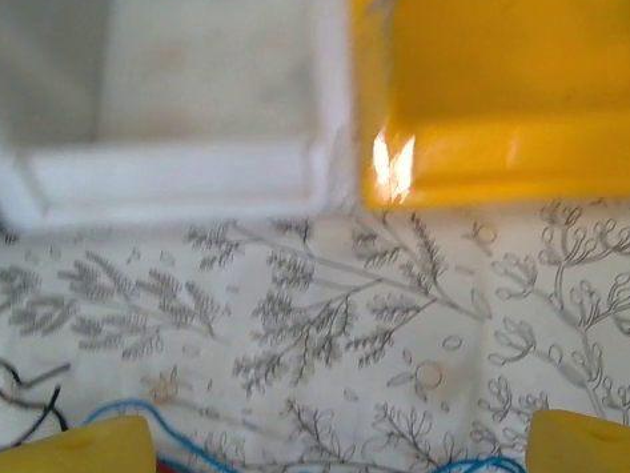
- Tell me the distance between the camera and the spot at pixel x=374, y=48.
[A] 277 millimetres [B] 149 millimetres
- [B]
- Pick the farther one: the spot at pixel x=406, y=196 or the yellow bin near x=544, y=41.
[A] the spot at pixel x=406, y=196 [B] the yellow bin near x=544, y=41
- [B]
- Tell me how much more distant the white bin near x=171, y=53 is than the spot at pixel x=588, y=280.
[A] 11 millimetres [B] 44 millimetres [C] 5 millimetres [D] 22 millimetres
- [B]
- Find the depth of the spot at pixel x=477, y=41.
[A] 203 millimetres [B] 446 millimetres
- [A]
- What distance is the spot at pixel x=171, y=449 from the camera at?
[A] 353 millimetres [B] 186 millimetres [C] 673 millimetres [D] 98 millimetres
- [B]
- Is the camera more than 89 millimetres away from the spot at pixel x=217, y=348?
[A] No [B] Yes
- [B]
